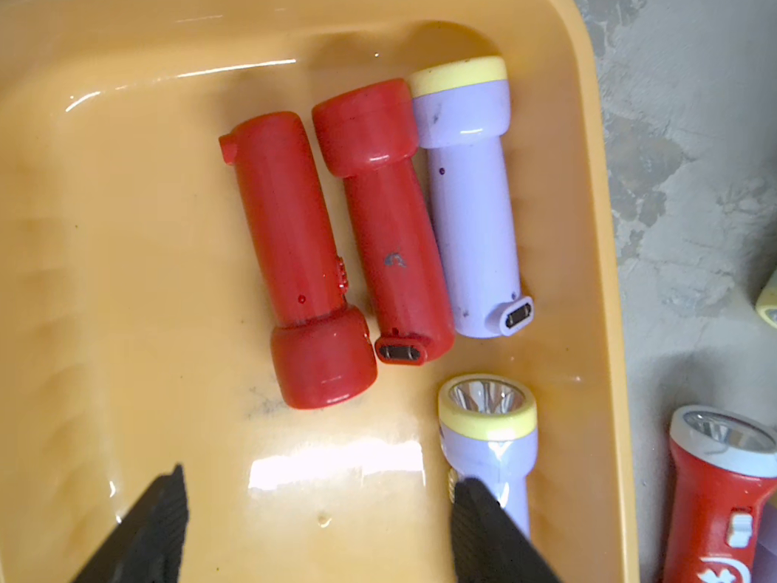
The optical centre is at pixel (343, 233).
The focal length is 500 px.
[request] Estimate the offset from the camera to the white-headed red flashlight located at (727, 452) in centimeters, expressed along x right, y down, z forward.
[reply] (20.8, 10.9, 25.6)
